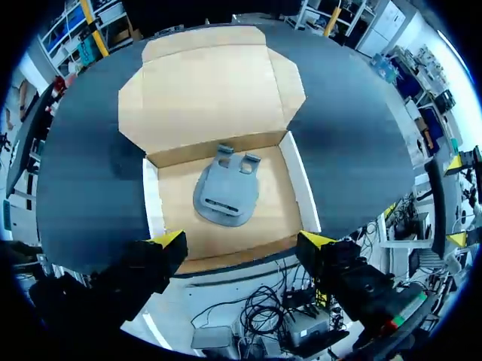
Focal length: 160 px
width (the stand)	8.1 centimetres
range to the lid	18.8 centimetres
